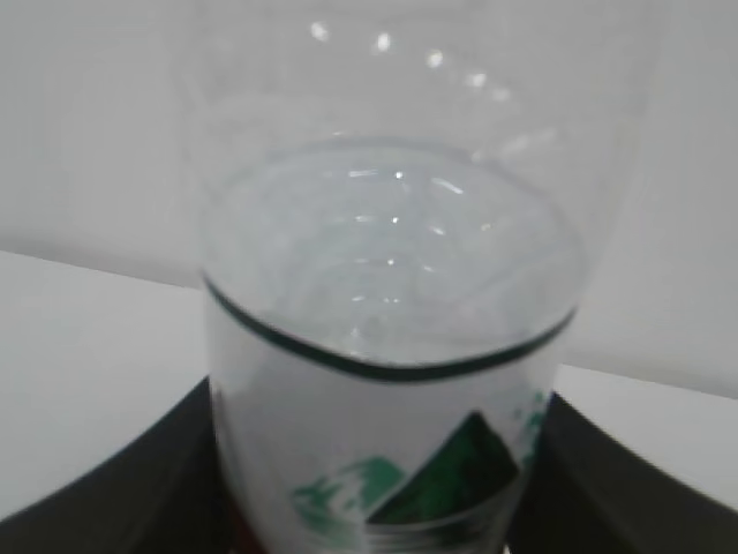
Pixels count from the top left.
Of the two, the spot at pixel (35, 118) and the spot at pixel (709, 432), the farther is the spot at pixel (35, 118).
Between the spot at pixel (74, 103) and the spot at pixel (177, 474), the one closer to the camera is the spot at pixel (177, 474).
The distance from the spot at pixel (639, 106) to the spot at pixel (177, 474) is 27.0 centimetres.
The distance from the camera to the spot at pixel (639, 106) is 27.1 centimetres.
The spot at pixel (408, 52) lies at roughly 26.6 centimetres from the camera.
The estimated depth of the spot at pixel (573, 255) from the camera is 30.8 centimetres.
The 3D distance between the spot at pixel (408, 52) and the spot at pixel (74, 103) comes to 20.5 centimetres.
